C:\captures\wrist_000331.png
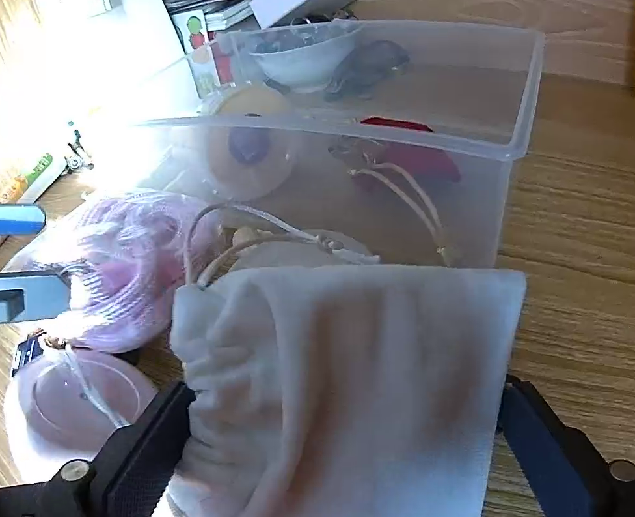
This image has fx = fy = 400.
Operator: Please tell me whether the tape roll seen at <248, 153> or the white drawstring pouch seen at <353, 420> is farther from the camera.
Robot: The tape roll
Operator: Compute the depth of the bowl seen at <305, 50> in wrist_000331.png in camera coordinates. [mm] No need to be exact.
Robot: Approx. 290 mm
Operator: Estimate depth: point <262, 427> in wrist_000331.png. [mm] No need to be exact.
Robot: Approx. 96 mm
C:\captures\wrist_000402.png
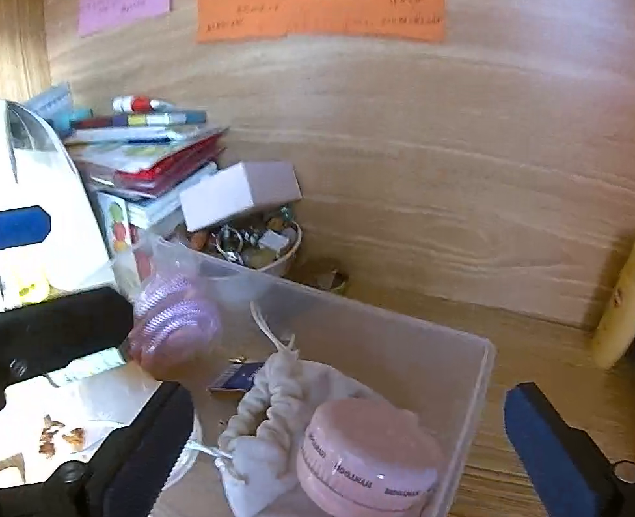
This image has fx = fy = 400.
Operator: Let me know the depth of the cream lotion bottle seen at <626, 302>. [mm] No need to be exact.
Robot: Approx. 225 mm
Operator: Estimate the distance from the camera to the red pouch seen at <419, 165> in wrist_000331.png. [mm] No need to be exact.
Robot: Approx. 133 mm
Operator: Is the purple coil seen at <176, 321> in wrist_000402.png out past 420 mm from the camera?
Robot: No
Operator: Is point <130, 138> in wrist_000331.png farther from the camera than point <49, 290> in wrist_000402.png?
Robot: No
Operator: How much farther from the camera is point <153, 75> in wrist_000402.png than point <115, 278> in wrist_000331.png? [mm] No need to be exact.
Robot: 202 mm
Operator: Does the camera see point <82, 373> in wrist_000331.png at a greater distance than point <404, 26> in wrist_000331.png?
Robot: No
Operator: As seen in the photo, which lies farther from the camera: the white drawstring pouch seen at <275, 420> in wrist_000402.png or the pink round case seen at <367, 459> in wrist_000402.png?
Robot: The white drawstring pouch
